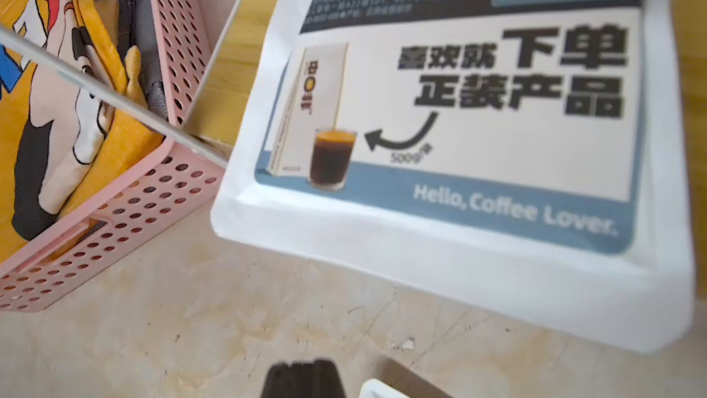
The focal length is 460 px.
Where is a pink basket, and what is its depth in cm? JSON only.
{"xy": [164, 187], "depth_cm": 32.0}
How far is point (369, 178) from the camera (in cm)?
10.0
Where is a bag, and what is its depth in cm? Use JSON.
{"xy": [462, 153], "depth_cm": 9.2}
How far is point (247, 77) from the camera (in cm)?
14.8
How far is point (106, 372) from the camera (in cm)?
34.8
